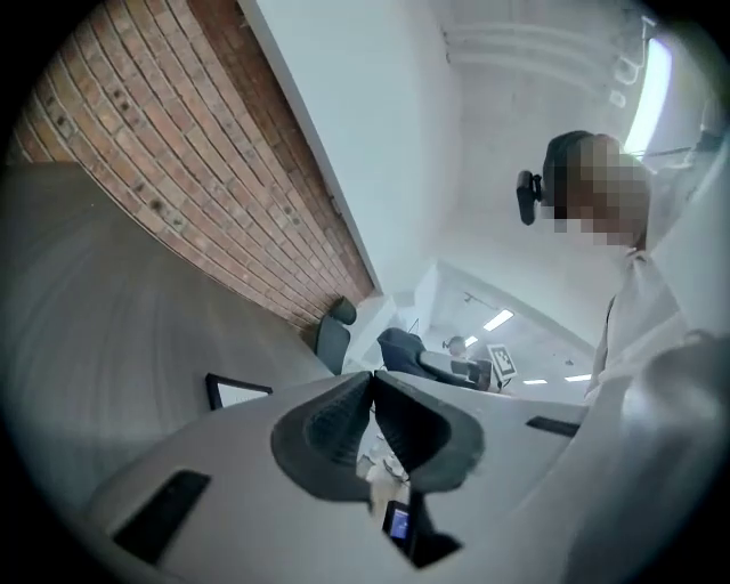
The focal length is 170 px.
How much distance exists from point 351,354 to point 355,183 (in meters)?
1.437

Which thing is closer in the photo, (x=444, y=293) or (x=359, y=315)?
(x=359, y=315)

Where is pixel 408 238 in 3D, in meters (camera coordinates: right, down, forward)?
(0.355, -0.438, 1.491)

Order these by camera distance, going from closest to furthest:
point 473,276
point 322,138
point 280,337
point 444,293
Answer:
point 322,138
point 280,337
point 473,276
point 444,293

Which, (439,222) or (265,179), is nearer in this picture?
(265,179)

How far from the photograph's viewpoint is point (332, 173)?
0.667 metres

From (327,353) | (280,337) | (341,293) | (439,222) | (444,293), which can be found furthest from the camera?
(444,293)

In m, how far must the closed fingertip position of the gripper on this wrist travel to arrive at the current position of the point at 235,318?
0.612

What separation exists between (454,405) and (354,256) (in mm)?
1251

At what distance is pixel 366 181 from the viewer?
0.818 m

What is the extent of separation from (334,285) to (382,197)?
2.268 feet

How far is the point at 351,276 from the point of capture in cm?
137.3

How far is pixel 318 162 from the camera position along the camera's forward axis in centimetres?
64.6

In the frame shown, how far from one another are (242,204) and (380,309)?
1.365 meters

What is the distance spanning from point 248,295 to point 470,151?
2.461 metres

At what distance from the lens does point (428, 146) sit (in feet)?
3.429

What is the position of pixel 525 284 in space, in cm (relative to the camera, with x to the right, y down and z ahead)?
(160.1, -3.2, 141.5)

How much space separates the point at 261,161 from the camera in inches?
20.41

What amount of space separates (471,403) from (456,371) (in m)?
0.197

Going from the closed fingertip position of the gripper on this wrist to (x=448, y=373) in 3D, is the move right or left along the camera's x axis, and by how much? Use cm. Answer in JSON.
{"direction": "right", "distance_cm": 10.7}

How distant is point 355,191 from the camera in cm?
79.5

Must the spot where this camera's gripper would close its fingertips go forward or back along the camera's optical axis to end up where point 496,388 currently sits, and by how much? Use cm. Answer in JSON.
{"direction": "forward", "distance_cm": 9.4}

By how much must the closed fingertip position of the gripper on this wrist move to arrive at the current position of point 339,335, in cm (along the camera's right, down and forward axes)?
(-24.9, 33.6, 123.8)

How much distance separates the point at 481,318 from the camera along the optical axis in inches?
148.73

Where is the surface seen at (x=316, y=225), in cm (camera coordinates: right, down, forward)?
(-28.6, -34.0, 88.4)

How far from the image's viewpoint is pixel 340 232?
1046mm

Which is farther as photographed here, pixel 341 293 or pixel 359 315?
pixel 359 315
